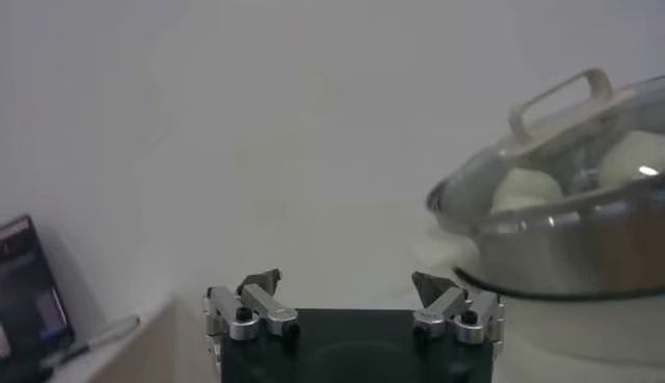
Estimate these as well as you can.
Point [134, 86] has a depth from the camera of 635 millimeters.
A string stretched from point [134, 86] to point [80, 112] would measure 117 millimeters.
Measured point to point, point [28, 83] and point [219, 167] are 393 millimeters apart.
Point [80, 112] is at a depth of 642 millimeters.
distance from point [354, 113] to point [377, 205] is roughly 174 millimeters
The distance from the camera to point [228, 95] comes out to 632 millimeters.
The estimated depth of point [219, 167] from the camera is 645 millimeters.
Relative to the camera, point [354, 113] sits at a depth of 628 millimeters.
